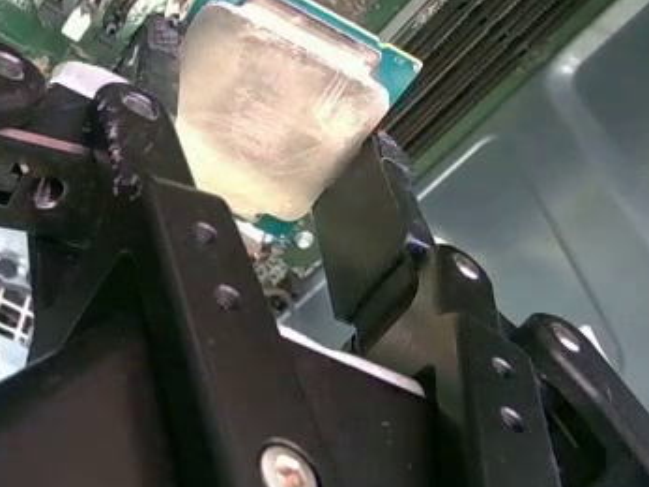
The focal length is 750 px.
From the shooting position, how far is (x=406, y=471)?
8.4 cm

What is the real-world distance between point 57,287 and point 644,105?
0.202m

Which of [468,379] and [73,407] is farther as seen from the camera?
[468,379]

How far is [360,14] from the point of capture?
25.5 cm

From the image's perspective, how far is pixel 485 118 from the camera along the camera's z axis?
0.293 m

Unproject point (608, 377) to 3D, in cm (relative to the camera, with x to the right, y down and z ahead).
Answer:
(4.1, 1.9, 11.8)

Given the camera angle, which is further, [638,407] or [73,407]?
[638,407]

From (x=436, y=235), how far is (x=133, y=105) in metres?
0.194

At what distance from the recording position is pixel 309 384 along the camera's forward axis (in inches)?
3.41

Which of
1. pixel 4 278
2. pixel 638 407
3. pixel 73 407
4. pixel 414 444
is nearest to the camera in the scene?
pixel 73 407

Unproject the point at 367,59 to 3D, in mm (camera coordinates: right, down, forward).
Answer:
(8, -35, 141)

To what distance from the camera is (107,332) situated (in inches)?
3.01

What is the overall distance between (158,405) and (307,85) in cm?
8.4

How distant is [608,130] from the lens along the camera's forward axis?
0.248m

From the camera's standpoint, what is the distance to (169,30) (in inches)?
5.36

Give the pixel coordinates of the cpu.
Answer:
[283,107]

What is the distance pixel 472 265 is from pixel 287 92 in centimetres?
4.6

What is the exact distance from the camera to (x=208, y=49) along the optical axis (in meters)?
0.134
